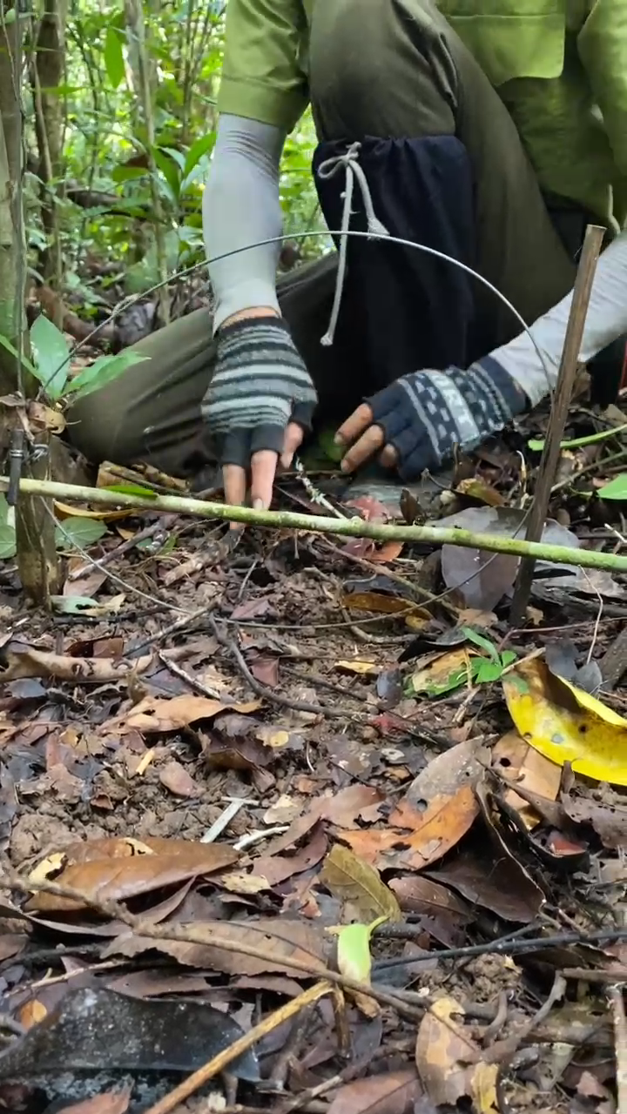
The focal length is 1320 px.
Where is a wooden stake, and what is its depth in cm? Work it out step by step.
Pixel: (556, 414)
Edges: (516, 625), (594, 224)
Span in the image = √((594 - 516)² + (625 - 224)²) = 409 px
Real span ≈ 27.9 cm
Distance from the camera = focal length · real span / span in the image = 1320 · 27.9 / 409 = 90.0 cm
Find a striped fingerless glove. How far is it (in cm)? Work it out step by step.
Pixel: (444, 412)
Edges: (384, 434), (518, 385)
Span in the image = √((518 - 384)² + (434 - 385)²) = 143 px
Real span ≈ 12.6 cm
Distance from the camera = focal length · real span / span in the image = 1320 · 12.6 / 143 = 116.3 cm
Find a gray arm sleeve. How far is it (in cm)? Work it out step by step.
Pixel: (242, 213)
Edges: (240, 309), (246, 119)
Span in the image = √((246 - 240)² + (309 - 119)²) = 190 px
Real span ≈ 19.3 cm
Distance from the camera = focal length · real span / span in the image = 1320 · 19.3 / 190 = 134.1 cm
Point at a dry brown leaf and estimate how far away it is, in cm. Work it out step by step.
Pixel: (239, 933)
Edges: (105, 948), (330, 946)
Span in the image = √((330 - 105)² + (948 - 946)²) = 225 px
Real span ≈ 12.2 cm
Distance from the camera = focal length · real span / span in the image = 1320 · 12.2 / 225 = 71.6 cm
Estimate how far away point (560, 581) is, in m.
1.02
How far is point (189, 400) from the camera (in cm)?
135.4
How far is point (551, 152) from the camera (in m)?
1.31
